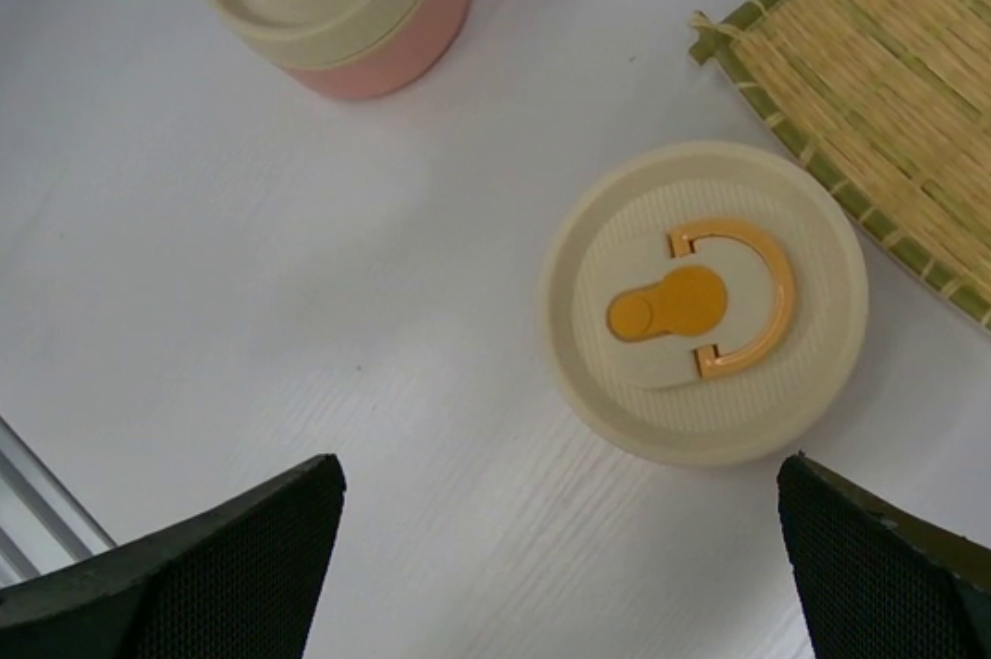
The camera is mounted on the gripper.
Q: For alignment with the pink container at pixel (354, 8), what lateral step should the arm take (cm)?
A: 9.5 cm left
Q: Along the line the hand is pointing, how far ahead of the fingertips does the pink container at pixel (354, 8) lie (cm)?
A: 25.6 cm
